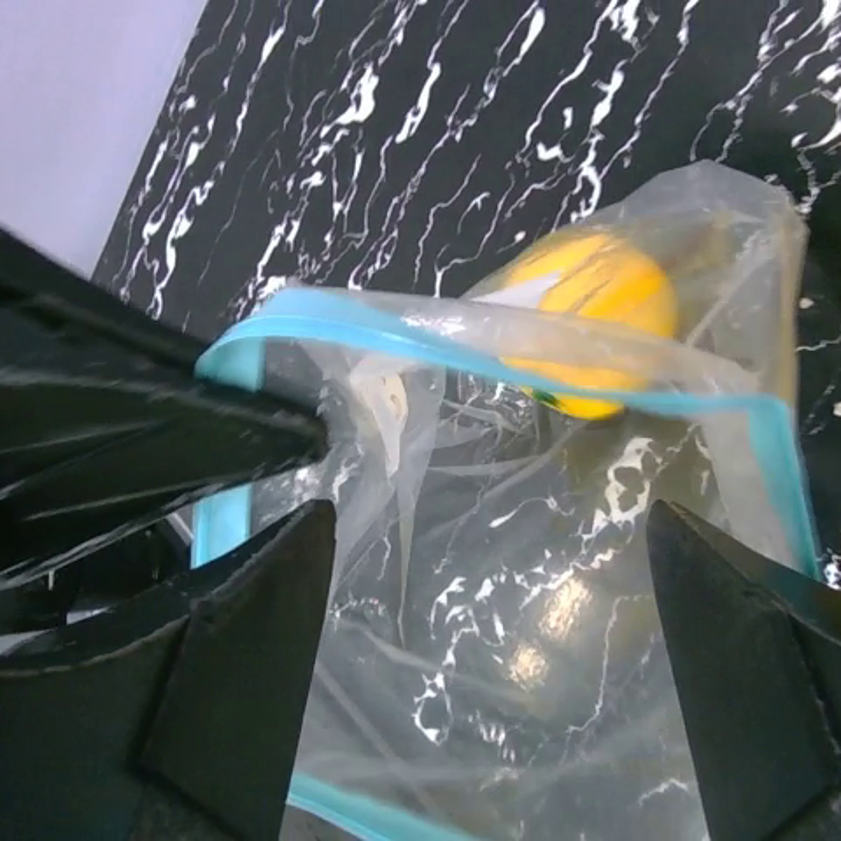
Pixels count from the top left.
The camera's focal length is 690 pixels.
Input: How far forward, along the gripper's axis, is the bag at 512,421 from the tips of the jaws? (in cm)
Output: Roughly 15.6 cm
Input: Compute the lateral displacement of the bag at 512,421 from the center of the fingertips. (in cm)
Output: Right by 1.0 cm
